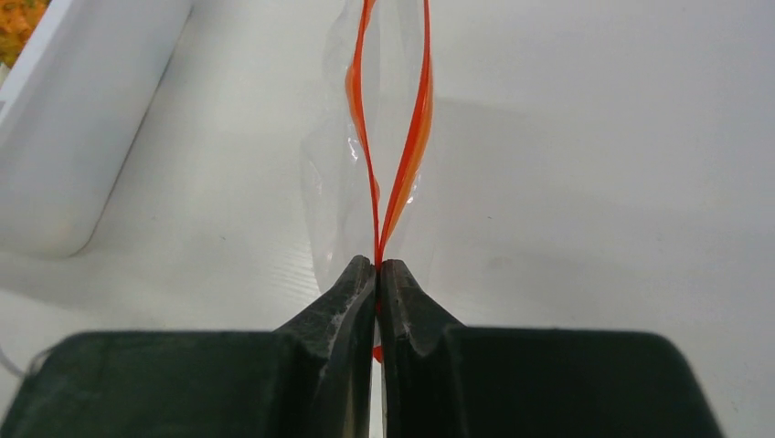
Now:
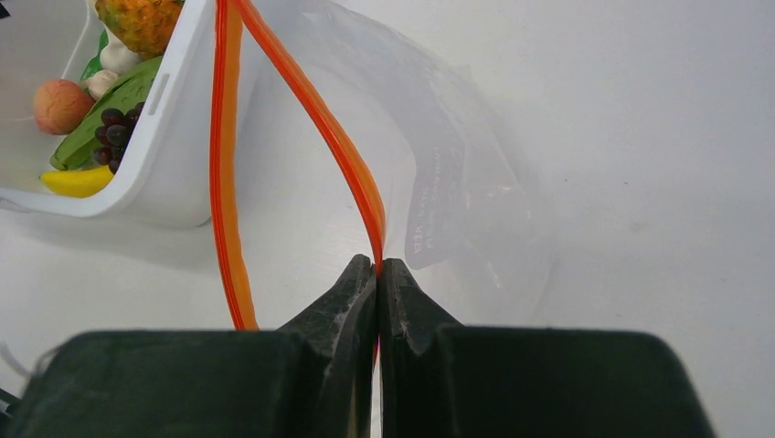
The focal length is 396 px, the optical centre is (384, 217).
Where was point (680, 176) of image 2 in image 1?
[540, 211]
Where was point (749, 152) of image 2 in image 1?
[604, 189]
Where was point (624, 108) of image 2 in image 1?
[494, 142]
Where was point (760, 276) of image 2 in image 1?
[607, 312]
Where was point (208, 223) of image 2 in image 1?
[85, 251]
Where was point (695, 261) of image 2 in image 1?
[549, 297]
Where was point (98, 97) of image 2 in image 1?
out of view
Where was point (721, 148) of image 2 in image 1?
[579, 184]
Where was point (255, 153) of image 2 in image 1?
[138, 181]
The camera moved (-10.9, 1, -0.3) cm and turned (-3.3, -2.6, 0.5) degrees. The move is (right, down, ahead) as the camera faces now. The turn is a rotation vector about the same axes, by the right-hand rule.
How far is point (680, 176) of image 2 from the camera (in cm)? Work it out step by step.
Match in image 1: (540, 211)
Lens distortion: small
With the camera's turn undone = (540, 211) rotated by (3.3, 2.6, -0.5) degrees = (561, 186)
Parallax in x = 561 − 680 = -119 px
Pixels from centre = 561 − 384 = 177 px
Depth = (focal length × move right − pixels from centre × move ahead) / parallax = (396 × (-10.9) − 177 × (-0.3)) / (-119) = (-4316.4 − (-53.1)) / (-119) = -4263.3 / (-119) = 35.8 cm
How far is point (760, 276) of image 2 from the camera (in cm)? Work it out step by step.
Match in image 1: (607, 312)
Lens distortion: small
With the camera's turn undone = (607, 312) rotated by (3.3, 2.6, -0.5) degrees = (629, 288)
Parallax in x = 629 − 760 = -131 px
Pixels from centre = 629 − 384 = 245 px
Depth = (focal length × move right − pixels from centre × move ahead) / parallax = (396 × (-10.9) − 245 × (-0.3)) / (-131) = (-4316.4 − (-73.5)) / (-131) = -4242.9 / (-131) = 32.4 cm
